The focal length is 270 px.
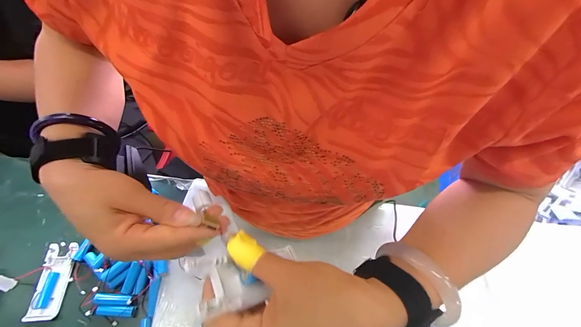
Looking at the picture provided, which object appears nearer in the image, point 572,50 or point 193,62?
point 572,50

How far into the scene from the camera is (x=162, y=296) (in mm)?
386

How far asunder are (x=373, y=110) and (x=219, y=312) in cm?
16.9

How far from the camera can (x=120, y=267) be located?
39.7 cm

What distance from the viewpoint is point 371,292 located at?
195 mm

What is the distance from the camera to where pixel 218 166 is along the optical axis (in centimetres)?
23.3

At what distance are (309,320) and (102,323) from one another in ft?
1.198

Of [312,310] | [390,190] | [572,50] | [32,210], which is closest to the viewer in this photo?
[572,50]

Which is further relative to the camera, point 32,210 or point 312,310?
point 32,210

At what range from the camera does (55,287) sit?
0.395m

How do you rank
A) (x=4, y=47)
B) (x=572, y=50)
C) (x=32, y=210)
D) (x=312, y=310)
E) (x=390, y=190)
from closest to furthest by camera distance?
(x=572, y=50)
(x=312, y=310)
(x=390, y=190)
(x=32, y=210)
(x=4, y=47)

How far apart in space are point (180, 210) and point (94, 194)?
70 mm

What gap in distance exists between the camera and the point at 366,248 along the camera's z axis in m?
0.438

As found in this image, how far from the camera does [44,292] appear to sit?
1.280ft

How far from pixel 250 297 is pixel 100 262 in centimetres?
32.1

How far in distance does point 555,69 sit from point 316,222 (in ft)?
0.874

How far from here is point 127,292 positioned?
39.3 centimetres

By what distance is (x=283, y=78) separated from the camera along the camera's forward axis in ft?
0.594

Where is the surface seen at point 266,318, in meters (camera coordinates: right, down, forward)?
(-0.016, 0.102, 0.178)

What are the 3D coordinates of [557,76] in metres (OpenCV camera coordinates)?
(0.143, -0.047, 0.145)

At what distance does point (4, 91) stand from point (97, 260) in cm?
48.0

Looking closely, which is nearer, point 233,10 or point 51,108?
point 233,10

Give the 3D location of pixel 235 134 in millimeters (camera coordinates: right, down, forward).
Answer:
(-45, -24, 216)
